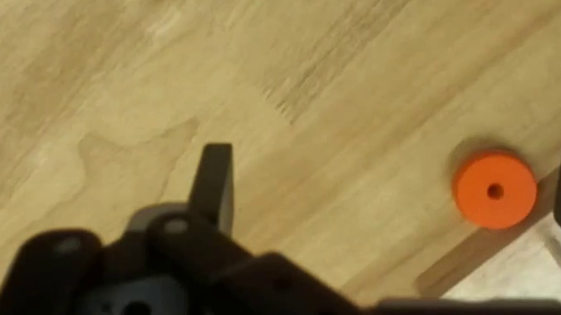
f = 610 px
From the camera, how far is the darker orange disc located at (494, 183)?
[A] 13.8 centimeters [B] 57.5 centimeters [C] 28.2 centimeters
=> C
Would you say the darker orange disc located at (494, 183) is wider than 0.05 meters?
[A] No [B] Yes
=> A
